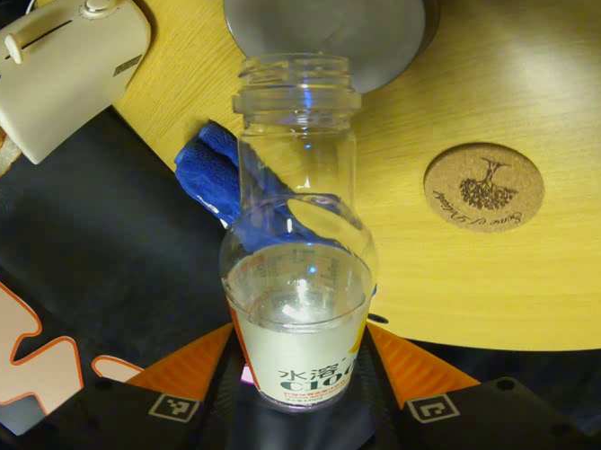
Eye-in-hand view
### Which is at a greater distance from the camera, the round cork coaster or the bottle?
The round cork coaster

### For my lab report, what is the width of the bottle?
4.9 cm

